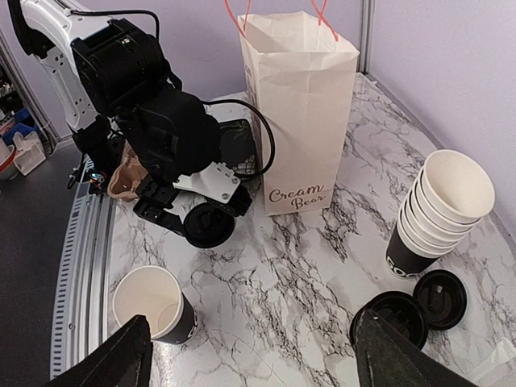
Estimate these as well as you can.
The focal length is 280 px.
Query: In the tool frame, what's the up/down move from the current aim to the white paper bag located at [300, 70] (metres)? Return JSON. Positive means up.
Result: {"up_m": 0.083}
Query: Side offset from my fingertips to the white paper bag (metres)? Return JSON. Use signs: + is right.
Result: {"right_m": 0.052}
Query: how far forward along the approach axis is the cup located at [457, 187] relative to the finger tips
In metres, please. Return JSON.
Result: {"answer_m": 0.165}
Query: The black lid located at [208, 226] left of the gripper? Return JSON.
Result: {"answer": true}
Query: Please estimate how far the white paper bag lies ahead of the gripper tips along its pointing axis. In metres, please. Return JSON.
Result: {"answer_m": 0.238}
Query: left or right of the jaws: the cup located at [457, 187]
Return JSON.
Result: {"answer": "right"}
